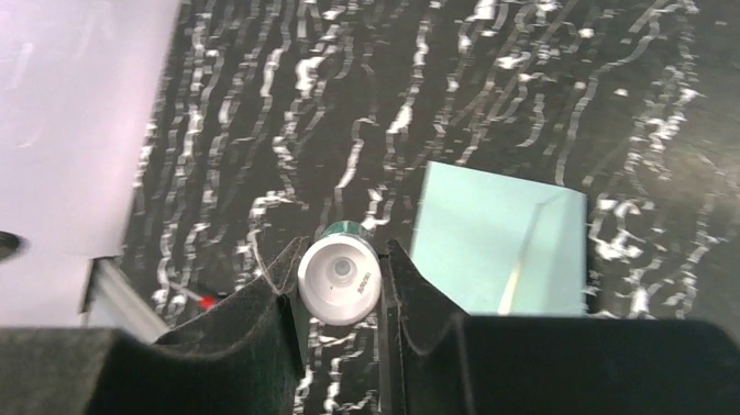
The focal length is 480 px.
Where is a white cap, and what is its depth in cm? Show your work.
Location: (339, 267)
Edge pixels: (339, 234), (339, 324)
Size in pixels = 324 - 234 = 90 px
Actual size ≈ 2.2 cm
Depth = focal length * actual size / size in pixels = 480 * 2.2 / 90 = 11.7 cm
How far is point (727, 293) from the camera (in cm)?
27.5
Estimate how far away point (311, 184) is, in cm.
46.7
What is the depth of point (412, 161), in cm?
40.1
